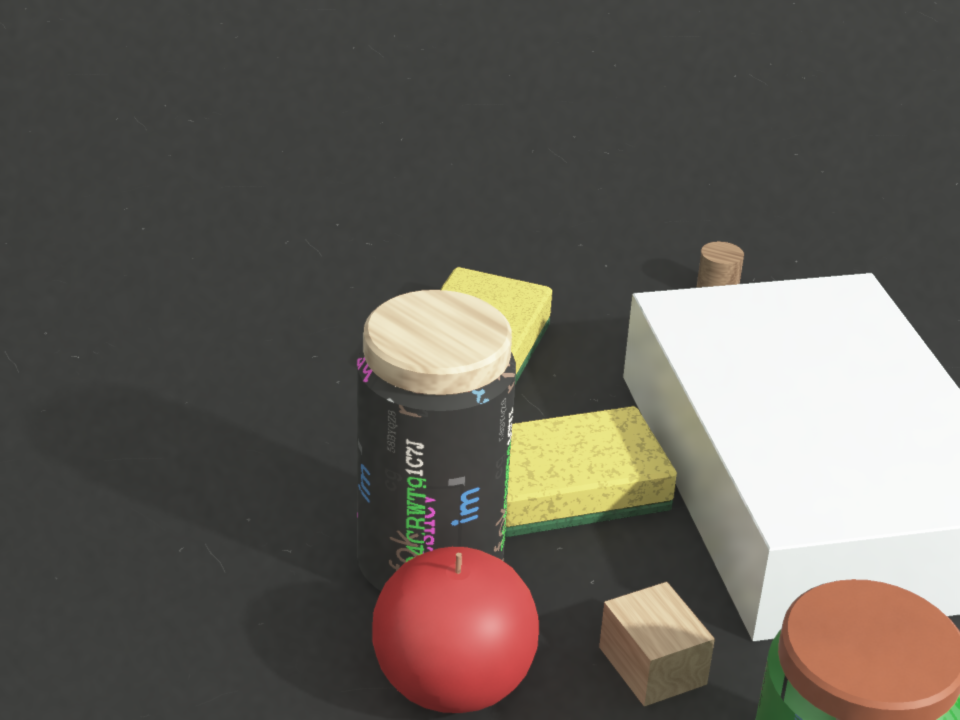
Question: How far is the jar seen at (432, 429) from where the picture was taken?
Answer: 0.769 m.

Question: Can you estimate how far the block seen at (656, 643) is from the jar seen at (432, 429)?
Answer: 0.143 m.

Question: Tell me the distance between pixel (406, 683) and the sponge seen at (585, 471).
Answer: 0.182 m.

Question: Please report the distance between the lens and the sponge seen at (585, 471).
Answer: 0.888 m.

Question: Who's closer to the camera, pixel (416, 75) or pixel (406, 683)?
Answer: Pixel (406, 683).

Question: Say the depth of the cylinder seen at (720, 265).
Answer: 1.056 m.

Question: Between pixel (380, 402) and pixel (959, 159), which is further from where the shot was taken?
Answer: Pixel (959, 159).

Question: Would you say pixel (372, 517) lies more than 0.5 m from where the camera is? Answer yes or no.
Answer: Yes.

